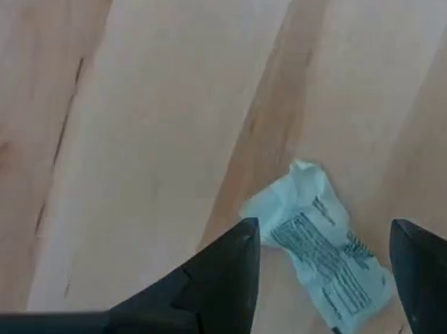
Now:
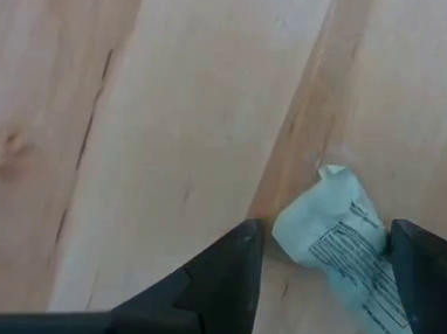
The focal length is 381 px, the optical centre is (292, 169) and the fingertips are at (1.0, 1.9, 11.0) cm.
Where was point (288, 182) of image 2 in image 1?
[251, 176]
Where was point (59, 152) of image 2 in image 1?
[36, 149]
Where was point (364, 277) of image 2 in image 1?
[320, 263]
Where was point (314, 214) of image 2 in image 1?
[278, 204]
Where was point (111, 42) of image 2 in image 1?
[82, 51]
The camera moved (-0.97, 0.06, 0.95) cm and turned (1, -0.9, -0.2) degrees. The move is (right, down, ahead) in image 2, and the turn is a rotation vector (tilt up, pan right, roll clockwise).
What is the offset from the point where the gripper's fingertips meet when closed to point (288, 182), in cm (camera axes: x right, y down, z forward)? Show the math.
Same point in image 1: (251, 176)
Lens distortion: small
With the camera's turn undone = (251, 176) rotated by (-1, 0.9, 0.2) degrees = (257, 183)
Disparity in x = 257 - 288 = -31 px
Pixels from centre = 257 - 292 = -35 px
Depth = (focal length * move right - pixels from centre * move ahead) / disparity = (381 * (-0.97) - (-35) * 0.95) / (-31) = (-369.57 - (-33.25)) / (-31) = -336.32 / (-31) = 10.8 cm
Right of the camera = (x - centre x) * depth / focal length = (288 - 292) * 10.8 / 381 = -0.1 cm
Down from the camera = (y - centre y) * depth / focal length = (182 - 169) * 10.8 / 381 = 0.4 cm
Offset = (right, down, depth) - fingertips = (-0.1, 0.4, 10.8) - (1.0, 1.9, 11.0) = (-1.1, -1.5, -0.2) cm
Would closing now pinch that exact spot? maybe
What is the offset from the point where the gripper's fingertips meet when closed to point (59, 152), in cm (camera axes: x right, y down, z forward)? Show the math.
Same point in image 1: (36, 149)
Lens distortion: small, but the point shifts too little to triangulate reliably
Depth ~ 9.6 cm
Right of the camera = (x - centre x) * depth / focal length = (59 - 292) * 9.6 / 381 = -5.9 cm
Down from the camera = (y - centre y) * depth / focal length = (152 - 169) * 9.6 / 381 = -0.4 cm
Offset = (right, down, depth) - fingertips = (-5.9, -0.4, 9.6) - (1.0, 1.9, 11.0) = (-6.9, -2.3, -1.4) cm
Would closing now pinch that exact spot? no
